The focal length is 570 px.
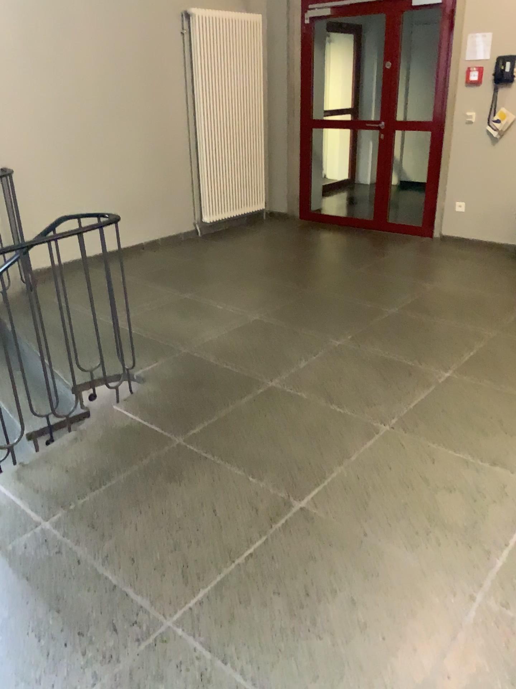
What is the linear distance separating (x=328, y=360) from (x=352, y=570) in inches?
60.8

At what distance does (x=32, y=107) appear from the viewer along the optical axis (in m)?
4.54

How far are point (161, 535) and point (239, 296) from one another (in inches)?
98.9

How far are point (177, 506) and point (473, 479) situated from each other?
1182 mm

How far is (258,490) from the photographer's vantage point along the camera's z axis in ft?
7.50

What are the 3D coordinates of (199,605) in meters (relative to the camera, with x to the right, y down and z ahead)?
(-0.18, 0.83, 1.78)

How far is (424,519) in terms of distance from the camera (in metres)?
2.09

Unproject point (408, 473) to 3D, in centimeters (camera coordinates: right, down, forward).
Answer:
(62, 56, 235)

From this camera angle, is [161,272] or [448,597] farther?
[161,272]

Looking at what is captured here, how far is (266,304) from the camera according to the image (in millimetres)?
4172

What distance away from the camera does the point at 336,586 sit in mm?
1830

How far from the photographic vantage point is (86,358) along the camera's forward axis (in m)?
3.32

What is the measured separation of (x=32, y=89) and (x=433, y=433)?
400 cm

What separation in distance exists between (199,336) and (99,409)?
0.99 meters

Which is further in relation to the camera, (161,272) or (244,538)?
(161,272)

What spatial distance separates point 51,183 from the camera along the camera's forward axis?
480 cm

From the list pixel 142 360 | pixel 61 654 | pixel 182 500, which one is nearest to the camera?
pixel 61 654

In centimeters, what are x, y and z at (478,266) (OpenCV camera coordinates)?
(191, -61, 495)

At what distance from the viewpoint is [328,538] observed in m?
2.03

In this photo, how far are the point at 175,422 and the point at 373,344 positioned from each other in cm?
138

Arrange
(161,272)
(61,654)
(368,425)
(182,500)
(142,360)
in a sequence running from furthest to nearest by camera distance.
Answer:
(161,272)
(142,360)
(368,425)
(182,500)
(61,654)

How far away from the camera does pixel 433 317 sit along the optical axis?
12.7 ft

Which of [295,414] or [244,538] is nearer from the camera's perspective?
[244,538]
